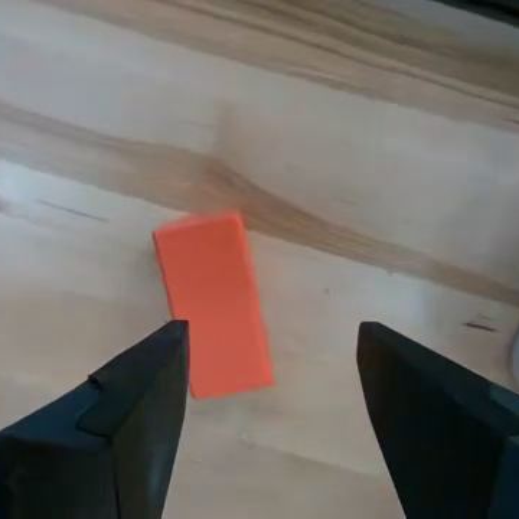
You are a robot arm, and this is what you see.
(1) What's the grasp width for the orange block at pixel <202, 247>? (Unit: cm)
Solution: 2.9 centimeters
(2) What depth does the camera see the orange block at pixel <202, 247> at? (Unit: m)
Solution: 0.151 meters
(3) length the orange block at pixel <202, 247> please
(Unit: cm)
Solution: 6.1 centimeters
